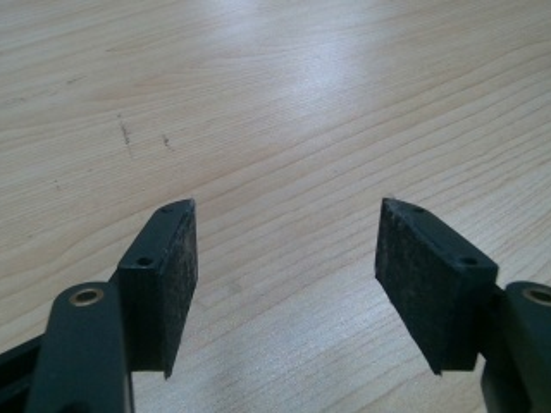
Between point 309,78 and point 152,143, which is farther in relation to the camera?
point 309,78

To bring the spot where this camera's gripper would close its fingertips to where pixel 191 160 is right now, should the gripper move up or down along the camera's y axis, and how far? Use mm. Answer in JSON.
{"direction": "up", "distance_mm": 31}

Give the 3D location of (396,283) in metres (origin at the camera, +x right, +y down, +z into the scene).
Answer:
(0.030, 0.019, 0.096)

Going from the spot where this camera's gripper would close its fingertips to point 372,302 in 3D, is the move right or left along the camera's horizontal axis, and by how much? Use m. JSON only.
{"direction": "right", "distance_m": 0.037}

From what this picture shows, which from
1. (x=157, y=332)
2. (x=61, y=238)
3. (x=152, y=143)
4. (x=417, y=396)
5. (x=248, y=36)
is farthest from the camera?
(x=248, y=36)

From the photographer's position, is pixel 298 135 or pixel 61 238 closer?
pixel 61 238

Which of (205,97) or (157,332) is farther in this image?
(205,97)

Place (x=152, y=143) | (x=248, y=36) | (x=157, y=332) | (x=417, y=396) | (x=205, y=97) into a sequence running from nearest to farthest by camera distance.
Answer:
(x=157, y=332) < (x=417, y=396) < (x=152, y=143) < (x=205, y=97) < (x=248, y=36)

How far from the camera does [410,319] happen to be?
90 millimetres

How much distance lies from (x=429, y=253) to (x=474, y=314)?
14 mm

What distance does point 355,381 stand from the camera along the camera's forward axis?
135 millimetres

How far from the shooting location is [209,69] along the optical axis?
250 mm

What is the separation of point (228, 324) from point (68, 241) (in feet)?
0.29

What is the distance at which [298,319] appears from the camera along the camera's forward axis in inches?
5.85

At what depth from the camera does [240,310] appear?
0.493ft

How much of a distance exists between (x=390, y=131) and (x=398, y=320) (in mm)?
109

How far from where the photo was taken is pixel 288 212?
0.589ft

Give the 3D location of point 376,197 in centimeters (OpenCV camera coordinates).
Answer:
(4.9, -0.5, 18.5)

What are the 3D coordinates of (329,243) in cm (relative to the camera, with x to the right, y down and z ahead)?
(2.4, 1.7, 17.0)

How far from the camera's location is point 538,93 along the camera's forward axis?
232mm

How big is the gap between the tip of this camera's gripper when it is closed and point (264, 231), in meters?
0.06

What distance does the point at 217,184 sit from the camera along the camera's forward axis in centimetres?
18.9

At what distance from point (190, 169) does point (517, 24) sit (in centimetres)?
25.9

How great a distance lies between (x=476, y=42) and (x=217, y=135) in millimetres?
194

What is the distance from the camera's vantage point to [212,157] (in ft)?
0.66

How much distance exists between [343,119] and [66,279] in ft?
0.55

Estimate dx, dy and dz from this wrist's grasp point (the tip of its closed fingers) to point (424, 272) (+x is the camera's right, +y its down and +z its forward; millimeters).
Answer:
(30, 8, -29)
